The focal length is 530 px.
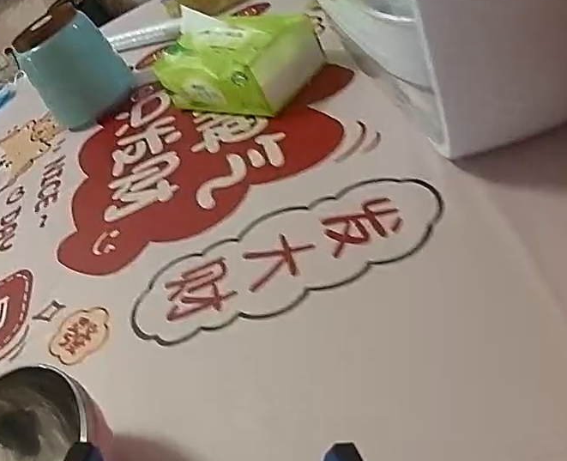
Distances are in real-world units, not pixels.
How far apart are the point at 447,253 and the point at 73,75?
46.6cm

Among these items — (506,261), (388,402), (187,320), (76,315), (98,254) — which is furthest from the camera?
(98,254)

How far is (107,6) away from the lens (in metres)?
1.950

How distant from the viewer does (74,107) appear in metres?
0.583

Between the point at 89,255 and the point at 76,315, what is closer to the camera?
the point at 76,315

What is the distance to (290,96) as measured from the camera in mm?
467

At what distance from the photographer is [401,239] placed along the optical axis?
1.049ft

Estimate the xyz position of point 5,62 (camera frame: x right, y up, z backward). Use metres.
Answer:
(-1.185, 0.795, -2.013)

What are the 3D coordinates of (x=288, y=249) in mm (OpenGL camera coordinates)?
(3, -12, -346)

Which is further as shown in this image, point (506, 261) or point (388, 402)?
point (506, 261)

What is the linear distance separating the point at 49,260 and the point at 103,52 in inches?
10.89

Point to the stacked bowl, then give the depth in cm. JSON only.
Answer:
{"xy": [12, 447], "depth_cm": 25.4}

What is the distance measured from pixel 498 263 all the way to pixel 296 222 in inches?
5.50

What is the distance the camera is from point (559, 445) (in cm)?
20.5

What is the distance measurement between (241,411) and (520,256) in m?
0.182

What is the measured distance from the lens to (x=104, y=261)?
41.0 cm

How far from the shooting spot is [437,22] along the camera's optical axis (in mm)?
254

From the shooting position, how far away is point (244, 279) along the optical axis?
342 mm
